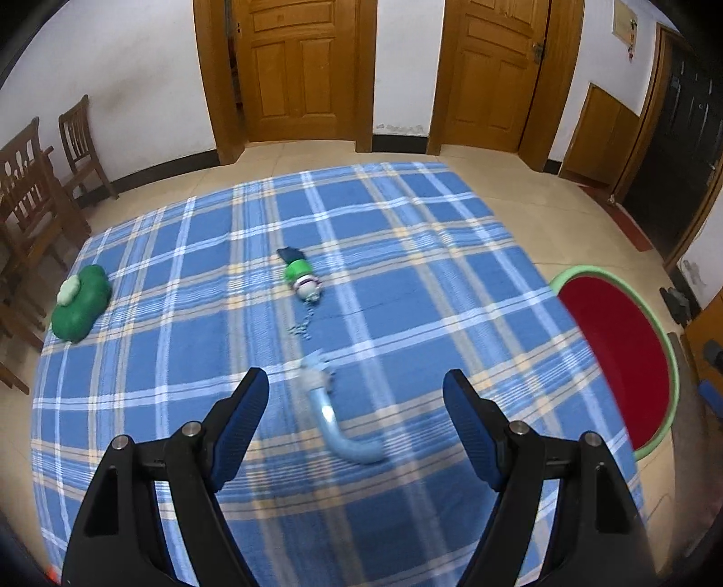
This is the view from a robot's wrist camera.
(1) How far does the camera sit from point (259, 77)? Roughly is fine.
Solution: around 52 inches
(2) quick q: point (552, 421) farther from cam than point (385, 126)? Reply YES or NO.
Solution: NO
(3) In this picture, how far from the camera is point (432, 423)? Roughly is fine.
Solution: around 6 inches
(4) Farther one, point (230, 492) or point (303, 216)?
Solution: point (303, 216)
